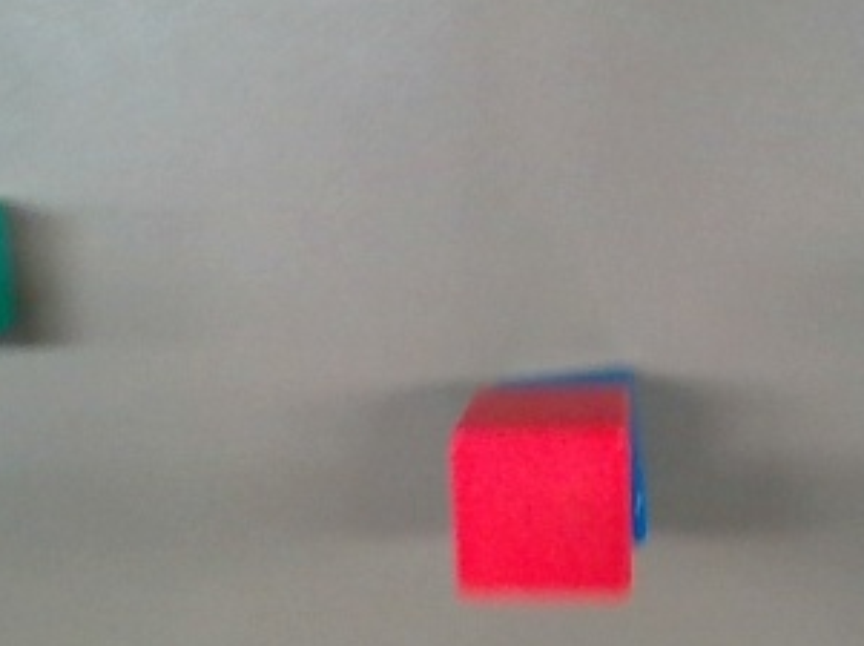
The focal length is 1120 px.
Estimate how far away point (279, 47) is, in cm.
39.4
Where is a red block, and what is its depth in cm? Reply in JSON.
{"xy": [538, 455], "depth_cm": 31.7}
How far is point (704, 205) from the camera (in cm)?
38.6
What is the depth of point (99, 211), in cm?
41.2
